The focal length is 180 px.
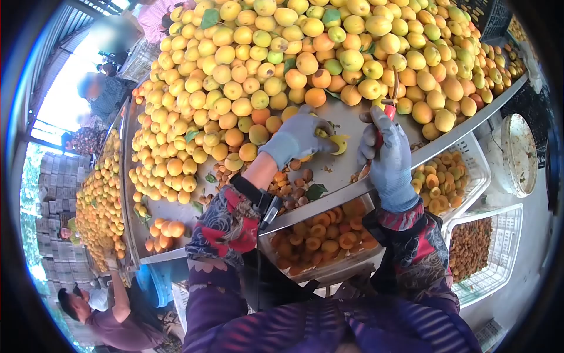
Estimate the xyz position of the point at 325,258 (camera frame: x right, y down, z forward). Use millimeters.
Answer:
(122, 270, 499)

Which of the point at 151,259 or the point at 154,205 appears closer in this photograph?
the point at 151,259

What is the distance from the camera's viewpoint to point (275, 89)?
0.38 meters

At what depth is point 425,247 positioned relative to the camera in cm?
19.4

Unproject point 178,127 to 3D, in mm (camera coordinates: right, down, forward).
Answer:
(-307, -123, 444)

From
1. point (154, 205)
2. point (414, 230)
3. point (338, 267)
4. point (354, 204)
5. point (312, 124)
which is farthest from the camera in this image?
point (154, 205)

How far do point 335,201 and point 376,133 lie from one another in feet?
0.46

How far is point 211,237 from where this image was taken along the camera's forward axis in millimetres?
227

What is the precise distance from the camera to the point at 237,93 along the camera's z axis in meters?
0.39

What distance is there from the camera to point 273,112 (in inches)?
16.84

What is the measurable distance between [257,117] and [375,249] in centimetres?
47.9

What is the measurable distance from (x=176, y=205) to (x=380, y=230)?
0.59m

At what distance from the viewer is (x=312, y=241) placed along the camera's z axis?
0.52m

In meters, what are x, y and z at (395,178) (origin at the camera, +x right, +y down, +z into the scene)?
(0.144, 0.011, 0.205)

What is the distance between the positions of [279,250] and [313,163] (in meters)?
0.33

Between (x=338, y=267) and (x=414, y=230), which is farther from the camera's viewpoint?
(x=338, y=267)

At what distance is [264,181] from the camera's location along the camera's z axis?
28.1 centimetres

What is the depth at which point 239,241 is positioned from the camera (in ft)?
0.81

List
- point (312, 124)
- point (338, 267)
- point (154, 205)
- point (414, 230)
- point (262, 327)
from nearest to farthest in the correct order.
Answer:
point (262, 327) → point (414, 230) → point (312, 124) → point (338, 267) → point (154, 205)

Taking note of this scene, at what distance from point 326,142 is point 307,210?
0.13m

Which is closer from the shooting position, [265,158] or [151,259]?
[265,158]

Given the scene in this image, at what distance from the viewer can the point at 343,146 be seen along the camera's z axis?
1.119 ft

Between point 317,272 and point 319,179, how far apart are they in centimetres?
30.0
